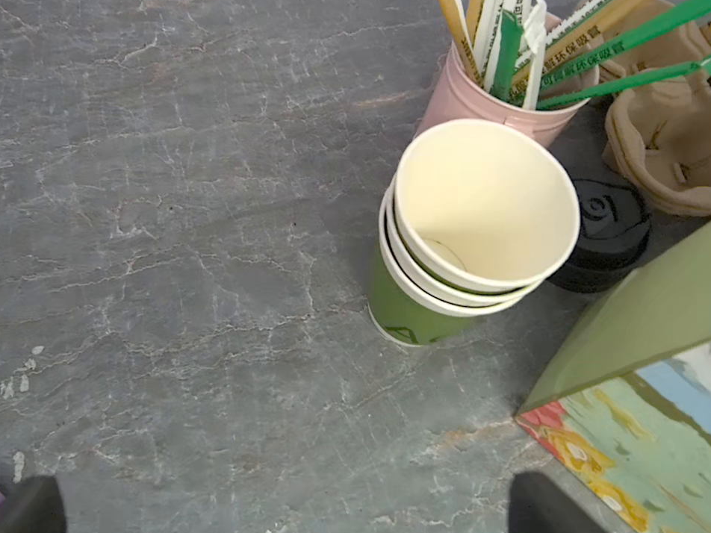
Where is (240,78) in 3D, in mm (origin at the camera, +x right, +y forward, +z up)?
(-107, 445, 164)

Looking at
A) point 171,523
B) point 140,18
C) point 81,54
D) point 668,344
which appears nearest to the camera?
point 668,344

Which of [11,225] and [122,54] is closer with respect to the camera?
[11,225]

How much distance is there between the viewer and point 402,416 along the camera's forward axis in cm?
35.5

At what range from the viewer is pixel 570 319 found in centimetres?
40.5

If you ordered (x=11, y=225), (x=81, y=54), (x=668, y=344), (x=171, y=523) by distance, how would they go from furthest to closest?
(x=81, y=54) > (x=11, y=225) > (x=171, y=523) > (x=668, y=344)

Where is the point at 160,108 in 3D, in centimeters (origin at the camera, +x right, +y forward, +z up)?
(-17.4, 41.8, 13.2)

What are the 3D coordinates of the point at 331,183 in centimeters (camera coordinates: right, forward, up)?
(-2.2, 41.7, 6.6)

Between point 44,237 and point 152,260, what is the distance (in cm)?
8.7

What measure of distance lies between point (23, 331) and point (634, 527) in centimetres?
41.4

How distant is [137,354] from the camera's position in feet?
1.105

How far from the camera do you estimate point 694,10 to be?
0.986ft

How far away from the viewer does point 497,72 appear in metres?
0.332

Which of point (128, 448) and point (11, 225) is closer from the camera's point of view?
point (128, 448)

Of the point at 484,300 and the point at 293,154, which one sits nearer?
the point at 484,300

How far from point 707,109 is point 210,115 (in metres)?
0.404

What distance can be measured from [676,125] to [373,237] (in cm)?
26.2

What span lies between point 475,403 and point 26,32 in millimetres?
496

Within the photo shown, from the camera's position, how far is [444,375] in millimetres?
371

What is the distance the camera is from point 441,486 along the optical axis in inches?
13.51

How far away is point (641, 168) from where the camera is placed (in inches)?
15.78

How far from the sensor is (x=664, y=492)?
307mm

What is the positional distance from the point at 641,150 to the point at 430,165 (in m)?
0.216
